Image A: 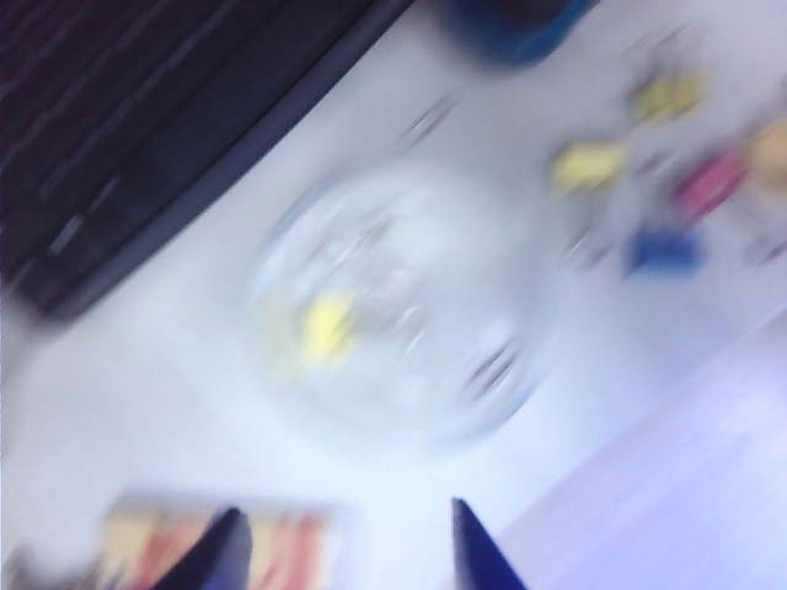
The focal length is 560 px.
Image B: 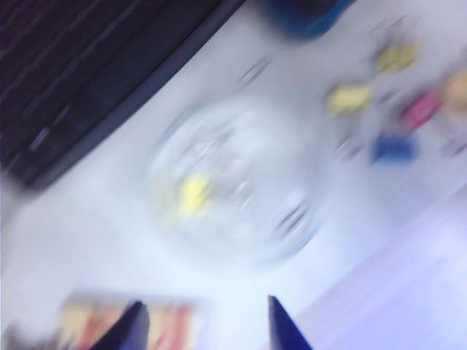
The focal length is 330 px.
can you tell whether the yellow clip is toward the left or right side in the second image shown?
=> Right
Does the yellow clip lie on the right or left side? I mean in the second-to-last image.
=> Right
